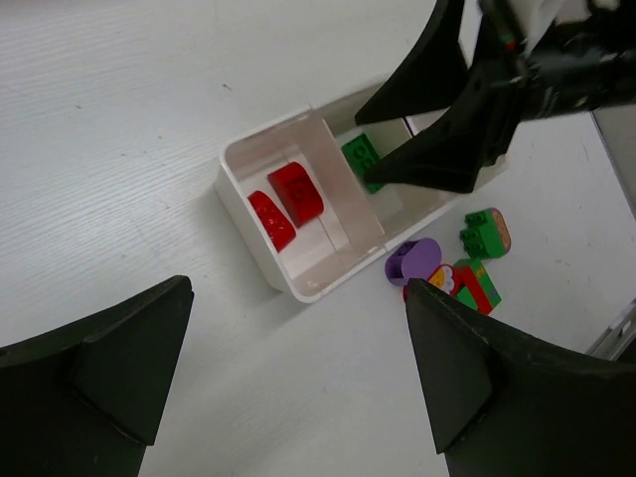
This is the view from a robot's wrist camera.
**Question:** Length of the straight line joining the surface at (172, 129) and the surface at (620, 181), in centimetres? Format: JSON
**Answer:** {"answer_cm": 75.3}

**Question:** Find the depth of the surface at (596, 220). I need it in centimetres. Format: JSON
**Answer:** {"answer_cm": 63.7}

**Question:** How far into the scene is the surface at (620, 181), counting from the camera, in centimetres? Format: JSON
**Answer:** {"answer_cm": 68.6}

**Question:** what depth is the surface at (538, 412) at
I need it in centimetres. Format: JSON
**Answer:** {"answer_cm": 6.2}

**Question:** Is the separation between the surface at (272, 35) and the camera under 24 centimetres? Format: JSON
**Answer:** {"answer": false}

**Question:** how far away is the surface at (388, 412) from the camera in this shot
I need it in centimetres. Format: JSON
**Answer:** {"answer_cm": 43.1}

